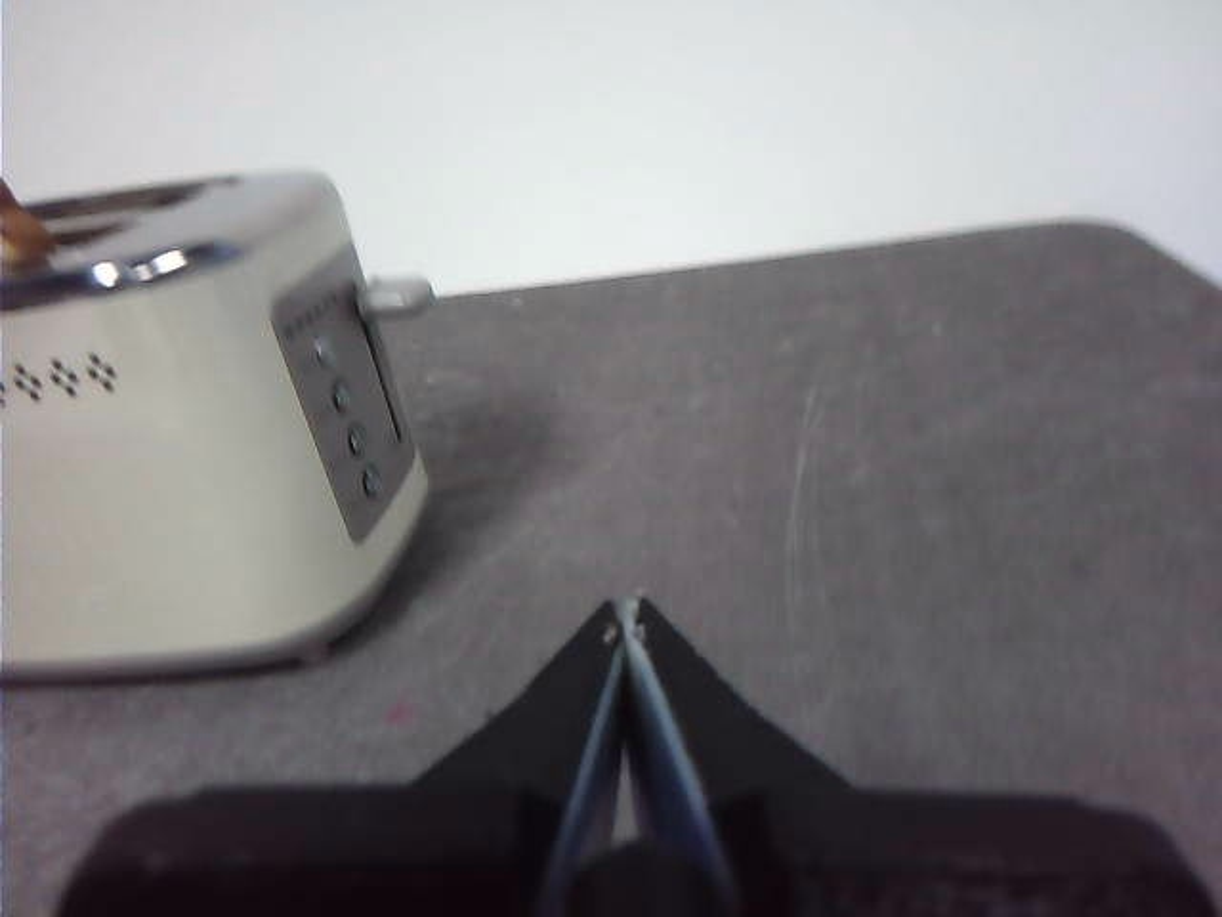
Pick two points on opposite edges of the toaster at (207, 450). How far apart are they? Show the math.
Real span ~ 20.2 cm
Opposite edges: (195, 181), (217, 666)
Span in pixels = sqrt((217 - 195)**2 + (666 - 181)**2) = 485 px
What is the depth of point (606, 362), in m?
0.612
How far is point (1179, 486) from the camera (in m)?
0.387
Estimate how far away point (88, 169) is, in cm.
76.9
